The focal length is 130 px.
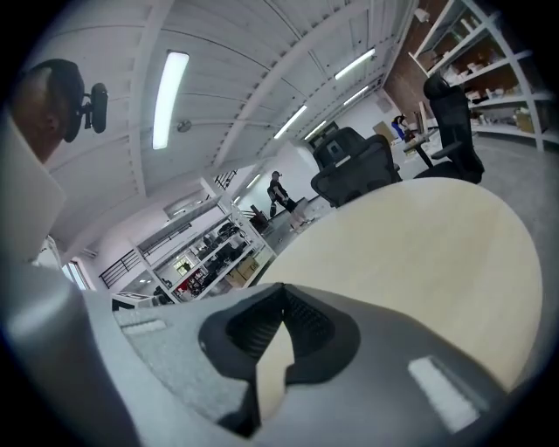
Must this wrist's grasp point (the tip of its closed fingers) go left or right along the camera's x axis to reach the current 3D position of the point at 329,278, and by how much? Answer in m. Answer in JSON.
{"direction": "right", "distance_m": 0.135}

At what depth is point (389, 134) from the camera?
13.149ft

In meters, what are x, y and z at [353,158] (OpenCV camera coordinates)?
(0.317, -0.282, 0.544)

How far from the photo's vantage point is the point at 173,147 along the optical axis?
1.512m

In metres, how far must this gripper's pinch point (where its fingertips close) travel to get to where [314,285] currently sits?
0.316

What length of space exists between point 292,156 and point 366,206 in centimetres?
432.2

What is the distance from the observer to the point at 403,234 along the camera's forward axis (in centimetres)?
27.9

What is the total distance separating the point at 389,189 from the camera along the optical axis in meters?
0.514

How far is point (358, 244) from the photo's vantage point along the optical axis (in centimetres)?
38.7

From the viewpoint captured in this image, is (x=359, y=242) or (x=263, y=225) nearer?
(x=359, y=242)

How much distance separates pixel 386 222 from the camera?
0.368 metres

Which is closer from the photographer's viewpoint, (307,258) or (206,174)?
(307,258)

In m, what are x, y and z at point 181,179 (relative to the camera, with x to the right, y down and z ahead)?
(-2.072, -0.797, 2.193)

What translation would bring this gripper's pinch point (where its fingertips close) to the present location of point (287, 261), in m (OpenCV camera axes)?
(0.021, 0.153, 0.518)

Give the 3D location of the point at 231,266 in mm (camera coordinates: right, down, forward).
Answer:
(-849, 762, 1968)

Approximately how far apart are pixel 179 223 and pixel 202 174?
1261 mm

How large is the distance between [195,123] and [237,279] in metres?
2.470

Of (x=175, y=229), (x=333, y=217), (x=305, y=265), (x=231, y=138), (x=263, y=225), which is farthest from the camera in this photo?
(x=263, y=225)

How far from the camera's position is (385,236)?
327 mm

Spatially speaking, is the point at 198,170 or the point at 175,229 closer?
the point at 175,229

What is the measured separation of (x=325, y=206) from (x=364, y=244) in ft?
10.640

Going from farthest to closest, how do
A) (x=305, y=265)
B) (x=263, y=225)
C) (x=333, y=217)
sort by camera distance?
(x=263, y=225), (x=333, y=217), (x=305, y=265)

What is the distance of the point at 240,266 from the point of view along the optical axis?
207.5 centimetres

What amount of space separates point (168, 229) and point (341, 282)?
2357 mm

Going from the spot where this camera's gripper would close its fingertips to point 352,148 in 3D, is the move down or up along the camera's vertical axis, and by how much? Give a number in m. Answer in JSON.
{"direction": "up", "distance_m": 0.373}

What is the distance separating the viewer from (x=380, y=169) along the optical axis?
1.821 ft

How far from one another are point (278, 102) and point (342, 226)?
9.854 feet
